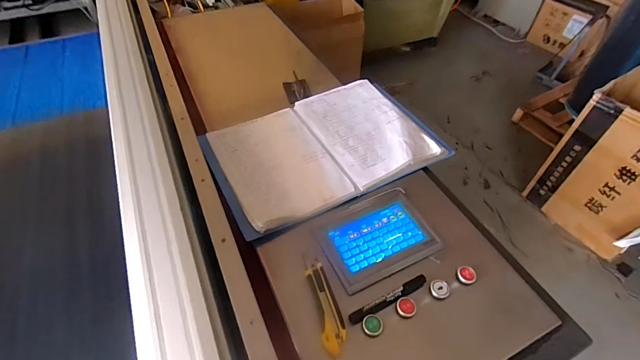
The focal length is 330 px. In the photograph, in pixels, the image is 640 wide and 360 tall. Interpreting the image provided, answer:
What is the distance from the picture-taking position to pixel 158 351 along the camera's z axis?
352 millimetres

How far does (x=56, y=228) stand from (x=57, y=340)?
211 mm

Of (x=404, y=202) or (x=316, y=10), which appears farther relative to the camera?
(x=316, y=10)

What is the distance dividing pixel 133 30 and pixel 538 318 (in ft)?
3.589

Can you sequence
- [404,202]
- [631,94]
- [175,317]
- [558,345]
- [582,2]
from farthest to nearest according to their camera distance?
[582,2]
[631,94]
[404,202]
[558,345]
[175,317]

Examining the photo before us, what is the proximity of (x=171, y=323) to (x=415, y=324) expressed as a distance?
0.346 metres

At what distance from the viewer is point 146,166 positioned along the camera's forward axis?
1.757 ft

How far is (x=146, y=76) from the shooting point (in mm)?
732

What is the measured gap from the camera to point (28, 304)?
1.649 ft

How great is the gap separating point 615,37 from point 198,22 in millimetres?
1768

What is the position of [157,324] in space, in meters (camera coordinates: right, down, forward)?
(-0.181, 0.161, 0.372)

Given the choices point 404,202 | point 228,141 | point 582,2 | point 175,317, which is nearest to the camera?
point 175,317

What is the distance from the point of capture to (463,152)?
1.754 metres

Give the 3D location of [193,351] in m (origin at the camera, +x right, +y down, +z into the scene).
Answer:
(-0.134, 0.182, 0.353)

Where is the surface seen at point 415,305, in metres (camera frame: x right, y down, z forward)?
(0.150, 0.196, 0.519)

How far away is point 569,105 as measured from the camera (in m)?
1.765

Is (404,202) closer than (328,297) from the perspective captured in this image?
No

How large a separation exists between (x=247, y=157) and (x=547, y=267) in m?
1.233

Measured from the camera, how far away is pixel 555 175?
1.401 metres

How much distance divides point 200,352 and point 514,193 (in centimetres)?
159.7

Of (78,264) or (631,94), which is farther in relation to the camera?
(631,94)

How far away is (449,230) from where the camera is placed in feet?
1.973

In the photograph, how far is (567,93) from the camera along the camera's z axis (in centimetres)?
185.1
